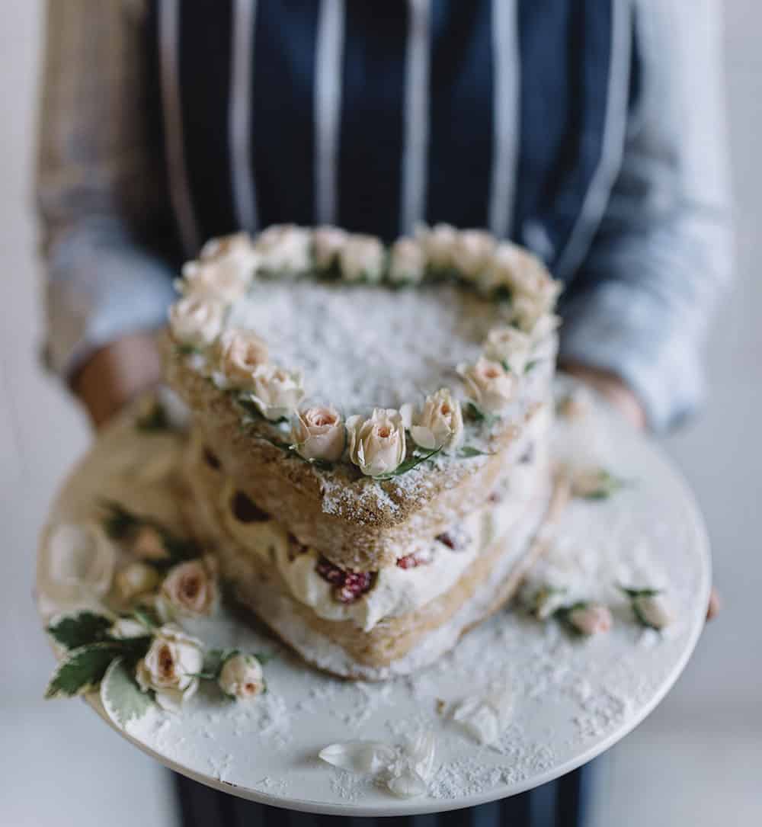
In the actual world, the white cake stand at <504, 651> is how far from the surface at <406, 151>? 28.2 cm
Give me the direct distance from the surface at <264, 547> to the surface at <648, 81>. 32.9 cm
In this image, is the surface at <264, 547> over 30 cm away from the camera? Yes
Who's closer to the camera, the surface at <183, 85> or the white cake stand? The white cake stand
What's the range from the camera to the surface at <406, 151>? 75.7 cm
Give me the range from the camera to the surface at <648, 81>. 75.2 cm
